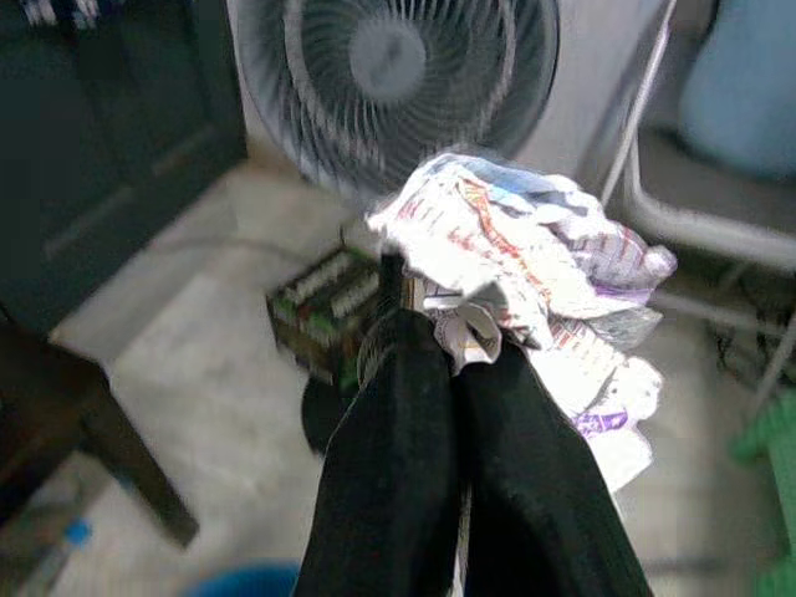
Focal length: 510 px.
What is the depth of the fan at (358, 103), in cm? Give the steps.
Physical size ~ 24.2 cm
Opposite edges: (255, 103), (545, 103)
Size in pixels = 545 - 255 = 290 px
Depth = focal length * physical size / size in pixels = 510 * 24.2 / 290 = 42.6 cm
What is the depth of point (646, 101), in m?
0.925
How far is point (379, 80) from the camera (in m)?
0.398
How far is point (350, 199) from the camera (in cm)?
46.4
